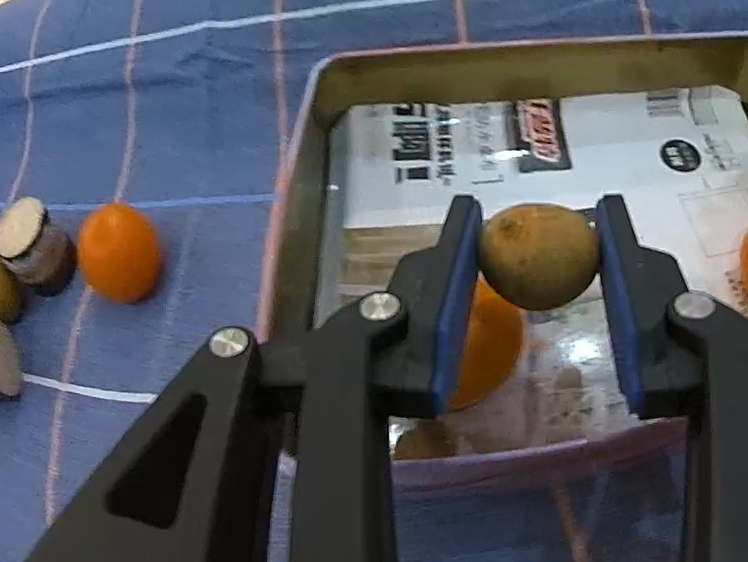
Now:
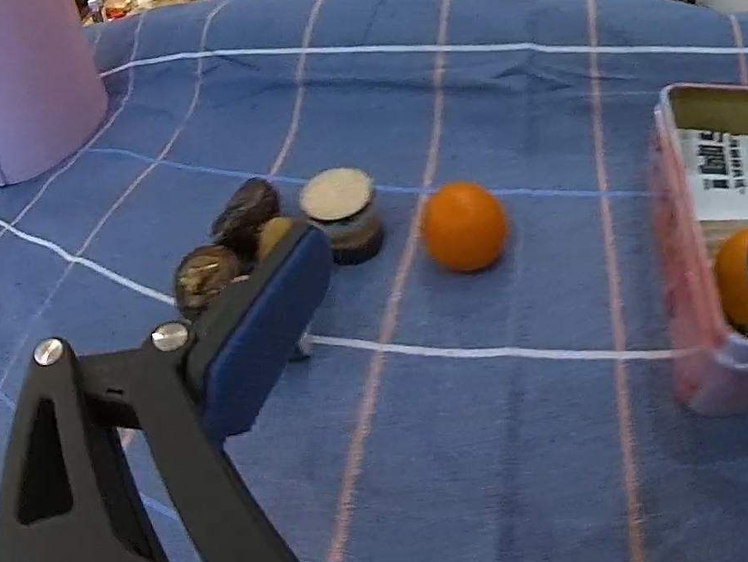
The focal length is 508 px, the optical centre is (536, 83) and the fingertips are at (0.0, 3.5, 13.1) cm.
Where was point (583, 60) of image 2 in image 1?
[267, 32]
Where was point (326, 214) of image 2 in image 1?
[9, 251]
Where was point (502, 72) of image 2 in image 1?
[184, 59]
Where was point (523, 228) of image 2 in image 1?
[188, 245]
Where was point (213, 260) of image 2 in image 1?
out of view
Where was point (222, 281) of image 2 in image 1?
out of view
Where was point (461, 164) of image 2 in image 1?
[151, 170]
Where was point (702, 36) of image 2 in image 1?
out of view
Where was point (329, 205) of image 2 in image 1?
[13, 240]
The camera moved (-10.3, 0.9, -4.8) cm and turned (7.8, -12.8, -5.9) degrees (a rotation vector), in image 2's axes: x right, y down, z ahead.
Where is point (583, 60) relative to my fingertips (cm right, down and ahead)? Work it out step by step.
Match in image 1: (267, 32)
Lens distortion: too large to triangulate
Estimated depth ≈ 29.1 cm
Right of the camera = (x - centre x) · depth / focal length = (583 - 536) · 29.1 / 508 = 2.7 cm
Down from the camera = (y - centre y) · depth / focal length = (60 - 83) · 29.1 / 508 = -1.3 cm
From the fingertips = (right, down, depth) - fingertips = (2.7, -1.3, 29.1) - (0.0, 3.5, 13.1) = (2.7, -4.8, 16.0) cm
Between the fingers? no
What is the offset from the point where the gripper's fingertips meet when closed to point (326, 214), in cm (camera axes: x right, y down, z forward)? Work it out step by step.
Match in image 1: (9, 251)
Lens distortion: too large to triangulate
Estimated depth ≈ 19.2 cm
Right of the camera ≈ -8.6 cm
Down from the camera ≈ 5.4 cm
From the fingertips = (right, down, depth) - fingertips = (-8.6, 5.4, 19.2) - (0.0, 3.5, 13.1) = (-8.6, 1.9, 6.1) cm
Between the fingers? no
